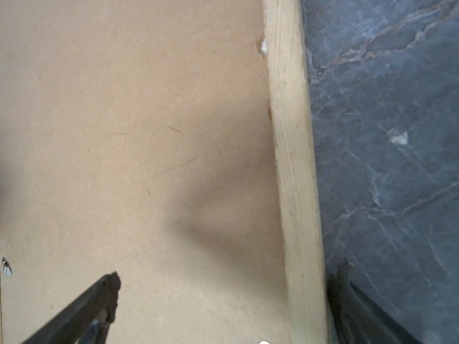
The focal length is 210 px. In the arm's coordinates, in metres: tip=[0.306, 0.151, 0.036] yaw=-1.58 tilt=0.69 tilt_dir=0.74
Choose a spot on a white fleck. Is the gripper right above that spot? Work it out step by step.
White fleck: pixel (399, 139)
Spot straight below the gripper: (233, 272)
Offset right in the image ≈ 0.068 m
Offset up in the image ≈ 0.060 m
Image right, in the arm's axes = (cos(yaw), sin(yaw)) = (cos(-1.58), sin(-1.58)) = (-0.009, -1.000)
Image up, in the arm's axes = (-sin(yaw), cos(yaw)) = (1.000, -0.009)
Move = offset right × image right + offset up × image up = 0.068 × (-0.009, -1.000) + 0.060 × (1.000, -0.009) = (0.059, -0.069) m
Target = tip + move = (0.306, 0.151) + (0.059, -0.069) = (0.365, 0.082) m
Distance to move = √(0.059² + (-0.069)²) = 0.091 m
Lined up (within 0.02 m)? 0.091 ≥ 0.02, so no
